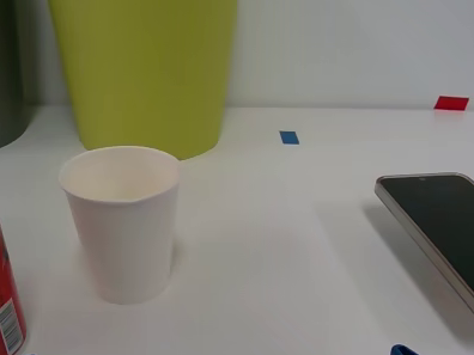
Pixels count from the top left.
What's the overall length of the white paper cup (cm)? Leave out the unit. -> 9.9
i wonder if the white paper cup is wider than 3 cm
(Y/N) -> Y.
